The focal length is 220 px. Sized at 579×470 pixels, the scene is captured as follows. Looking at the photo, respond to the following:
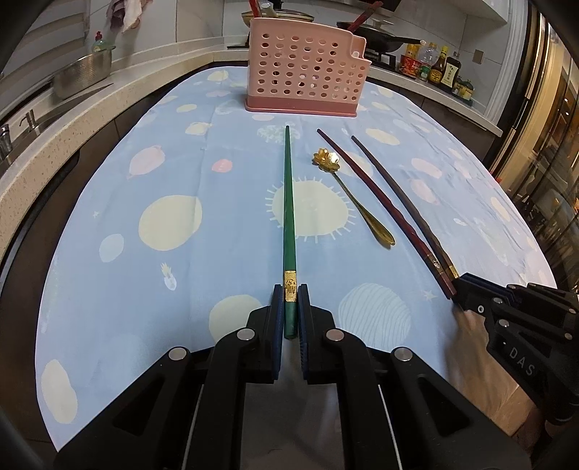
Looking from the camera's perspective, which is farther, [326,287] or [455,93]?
[455,93]

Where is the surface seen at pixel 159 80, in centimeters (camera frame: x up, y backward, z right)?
(31.7, -31.6, -27.0)

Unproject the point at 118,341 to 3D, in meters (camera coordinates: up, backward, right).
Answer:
(-0.062, -0.089, -0.099)

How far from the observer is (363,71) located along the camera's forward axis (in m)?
0.262

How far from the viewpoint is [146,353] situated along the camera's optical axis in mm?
89

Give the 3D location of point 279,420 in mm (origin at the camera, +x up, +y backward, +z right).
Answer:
(-90, -80, -5)

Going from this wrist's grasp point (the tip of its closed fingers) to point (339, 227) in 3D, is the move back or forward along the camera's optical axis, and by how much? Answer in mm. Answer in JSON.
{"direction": "forward", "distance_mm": 32}

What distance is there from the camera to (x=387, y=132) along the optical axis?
30.2cm

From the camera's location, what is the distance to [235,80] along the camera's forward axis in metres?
0.393

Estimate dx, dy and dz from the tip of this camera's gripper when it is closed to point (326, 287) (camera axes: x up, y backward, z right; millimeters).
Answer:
(3, 0, 22)

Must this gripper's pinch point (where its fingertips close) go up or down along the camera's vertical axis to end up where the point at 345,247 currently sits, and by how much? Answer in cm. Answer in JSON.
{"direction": "up", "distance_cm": 2.6}

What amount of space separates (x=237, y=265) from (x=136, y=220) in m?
0.092

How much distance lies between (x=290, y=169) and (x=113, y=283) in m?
0.172

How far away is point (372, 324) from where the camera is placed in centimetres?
11.8

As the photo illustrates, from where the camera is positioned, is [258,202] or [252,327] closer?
[252,327]

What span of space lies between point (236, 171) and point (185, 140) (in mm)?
90

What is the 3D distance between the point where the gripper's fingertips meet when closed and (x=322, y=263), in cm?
2.9

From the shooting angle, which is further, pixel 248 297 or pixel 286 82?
pixel 286 82

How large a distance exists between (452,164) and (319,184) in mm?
268

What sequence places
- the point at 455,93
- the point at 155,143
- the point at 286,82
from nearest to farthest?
1. the point at 155,143
2. the point at 286,82
3. the point at 455,93

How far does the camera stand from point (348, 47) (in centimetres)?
22.2

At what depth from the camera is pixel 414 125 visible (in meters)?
0.361

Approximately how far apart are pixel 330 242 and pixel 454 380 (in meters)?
0.136

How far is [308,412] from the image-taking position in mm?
84

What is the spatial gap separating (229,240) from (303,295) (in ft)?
0.207

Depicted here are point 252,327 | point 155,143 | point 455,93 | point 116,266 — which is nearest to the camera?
point 252,327

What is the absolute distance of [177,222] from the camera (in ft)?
0.481
